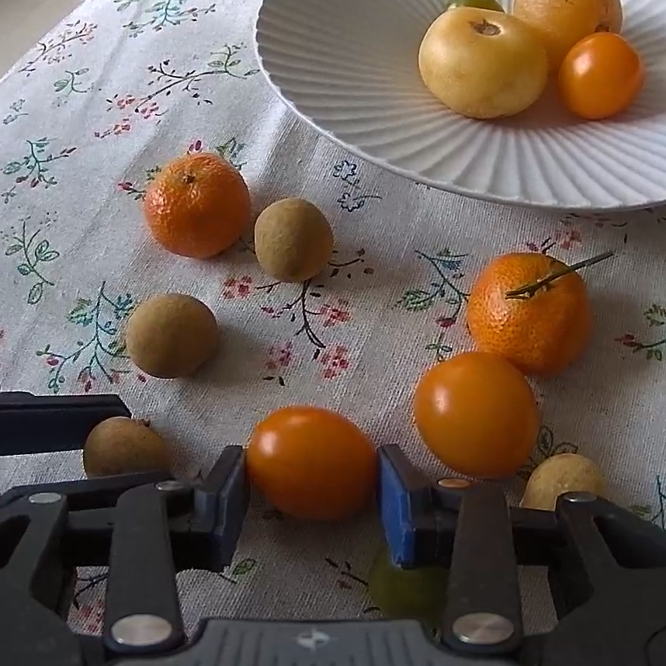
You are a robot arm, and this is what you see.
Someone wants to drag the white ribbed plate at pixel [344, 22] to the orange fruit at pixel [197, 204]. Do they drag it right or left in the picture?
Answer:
left
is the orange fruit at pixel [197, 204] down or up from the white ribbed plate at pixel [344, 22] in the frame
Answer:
down
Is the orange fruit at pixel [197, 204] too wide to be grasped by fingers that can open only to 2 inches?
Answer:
no
